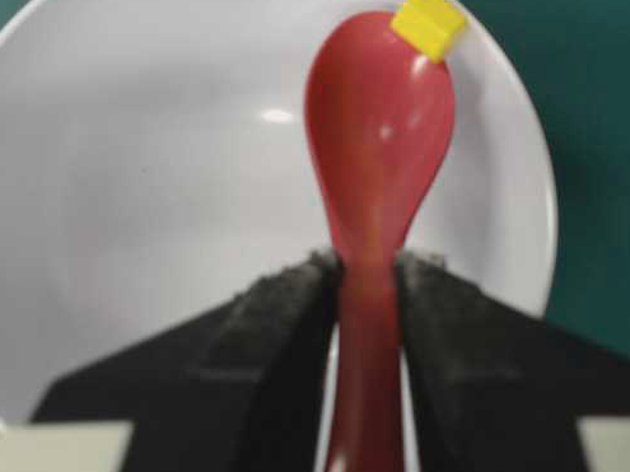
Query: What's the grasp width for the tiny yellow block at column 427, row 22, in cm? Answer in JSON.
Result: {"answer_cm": 1.5}
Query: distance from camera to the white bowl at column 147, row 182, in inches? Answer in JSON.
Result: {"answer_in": 9.7}
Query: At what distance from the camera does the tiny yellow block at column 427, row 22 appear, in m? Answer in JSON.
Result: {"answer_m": 0.195}
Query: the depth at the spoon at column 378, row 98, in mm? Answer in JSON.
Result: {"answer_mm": 191}
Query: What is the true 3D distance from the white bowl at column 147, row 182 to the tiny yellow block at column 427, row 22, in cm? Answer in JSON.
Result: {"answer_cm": 10.1}
